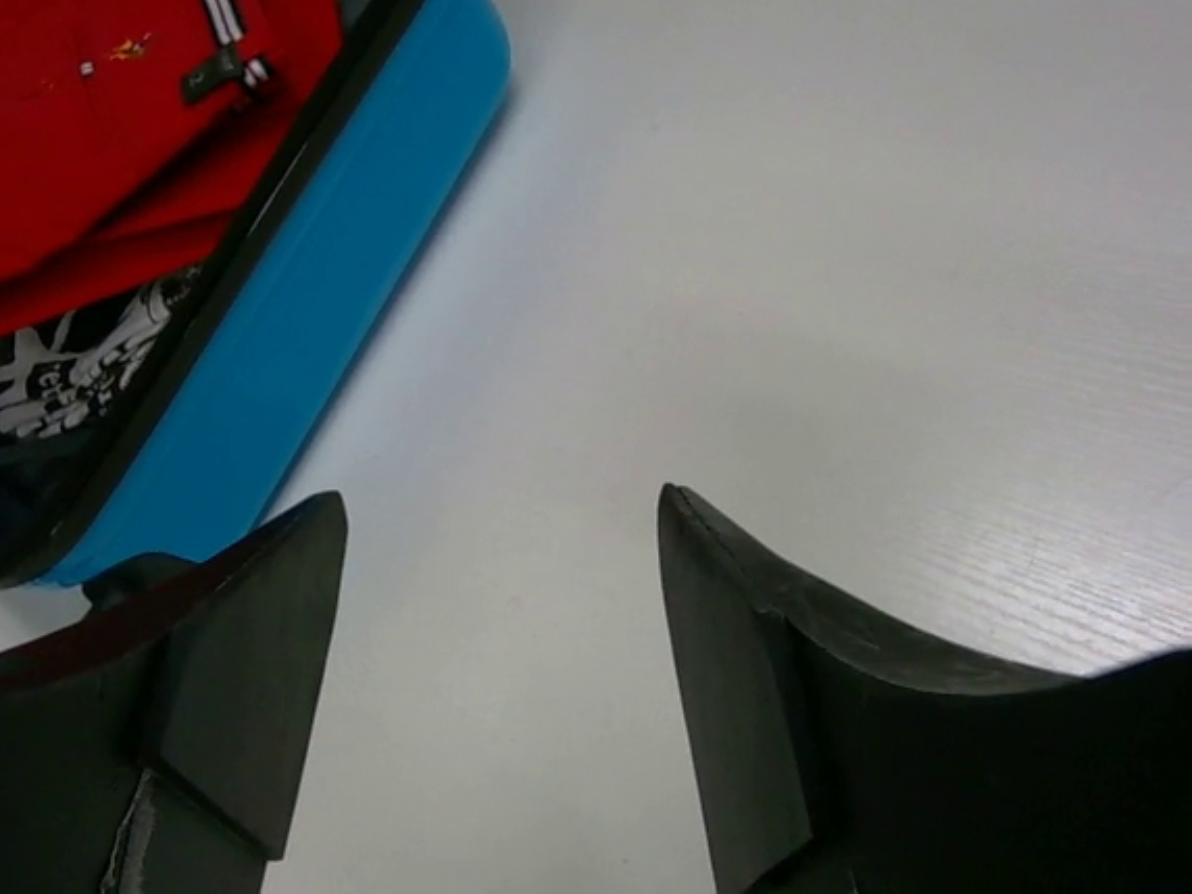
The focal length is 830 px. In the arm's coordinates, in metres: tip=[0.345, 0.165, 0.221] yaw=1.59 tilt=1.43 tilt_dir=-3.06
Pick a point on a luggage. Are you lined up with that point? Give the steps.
Luggage: at (213, 367)
Spot straight below the gripper: (729, 699)
Offset right in the picture ≈ -0.184 m
Offset up in the picture ≈ 0.137 m
Picture right, in the arm's axes = (cos(yaw), sin(yaw)) = (cos(1.59), sin(1.59)) = (-0.019, 1.000)
Picture up, in the arm's axes = (-sin(yaw), cos(yaw)) = (-1.000, -0.019)
Move = offset right × picture right + offset up × picture up = -0.184 × (-0.019, 1.000) + 0.137 × (-1.000, -0.019) = (-0.134, -0.187) m
New position = tip + move = (0.345, 0.165) + (-0.134, -0.187) = (0.211, -0.022) m
Distance to move = √((-0.134)² + (-0.187)²) = 0.230 m
Lined up (within 0.02 m)? 0.230 ≥ 0.02, so no
